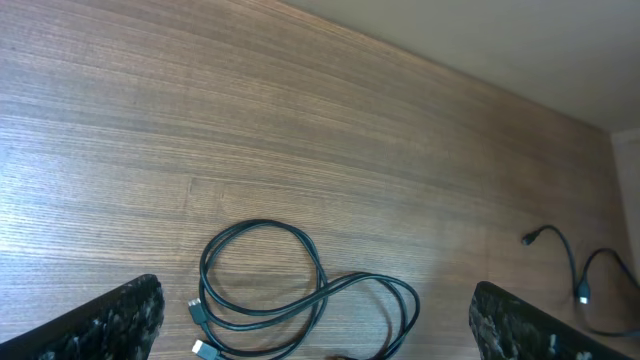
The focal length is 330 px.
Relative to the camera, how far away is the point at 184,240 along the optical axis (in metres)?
0.35

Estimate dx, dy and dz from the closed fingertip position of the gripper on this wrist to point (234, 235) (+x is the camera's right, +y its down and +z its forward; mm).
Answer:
(-99, 29, 279)

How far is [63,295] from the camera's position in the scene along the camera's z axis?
30.0cm

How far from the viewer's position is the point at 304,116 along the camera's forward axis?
0.45 m

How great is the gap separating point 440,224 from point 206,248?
1.154ft

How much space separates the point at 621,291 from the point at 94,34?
103.5cm

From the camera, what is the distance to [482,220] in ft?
1.82

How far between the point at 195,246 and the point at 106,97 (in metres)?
0.19

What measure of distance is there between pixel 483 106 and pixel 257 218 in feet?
1.60

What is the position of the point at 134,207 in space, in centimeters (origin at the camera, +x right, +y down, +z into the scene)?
(-19.7, 2.8, 34.0)

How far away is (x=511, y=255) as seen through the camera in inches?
22.34

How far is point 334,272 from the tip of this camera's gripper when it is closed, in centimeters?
33.6

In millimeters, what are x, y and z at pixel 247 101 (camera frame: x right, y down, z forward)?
(-95, -103, 419)

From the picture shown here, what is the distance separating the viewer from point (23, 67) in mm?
325

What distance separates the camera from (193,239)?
1.174ft

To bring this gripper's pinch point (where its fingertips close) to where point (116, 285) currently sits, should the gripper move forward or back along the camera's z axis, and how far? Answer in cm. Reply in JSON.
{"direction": "forward", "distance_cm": 22.4}

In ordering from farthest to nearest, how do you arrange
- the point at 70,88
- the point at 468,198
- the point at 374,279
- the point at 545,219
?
1. the point at 545,219
2. the point at 468,198
3. the point at 374,279
4. the point at 70,88

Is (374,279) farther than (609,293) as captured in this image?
No

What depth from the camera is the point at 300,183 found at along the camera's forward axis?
16.78 inches

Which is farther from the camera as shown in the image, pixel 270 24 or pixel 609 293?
pixel 609 293

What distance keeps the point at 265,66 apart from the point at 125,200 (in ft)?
0.79

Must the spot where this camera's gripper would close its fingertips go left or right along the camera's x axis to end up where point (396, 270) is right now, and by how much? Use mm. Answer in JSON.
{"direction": "right", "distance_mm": 108}

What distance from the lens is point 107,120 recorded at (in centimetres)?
34.6

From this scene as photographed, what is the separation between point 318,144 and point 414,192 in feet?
0.56

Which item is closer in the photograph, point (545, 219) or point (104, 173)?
point (104, 173)

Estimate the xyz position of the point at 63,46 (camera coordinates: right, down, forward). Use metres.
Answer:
(-0.276, -0.144, 0.344)

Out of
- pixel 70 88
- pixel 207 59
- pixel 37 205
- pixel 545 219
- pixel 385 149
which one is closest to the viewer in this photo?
pixel 37 205
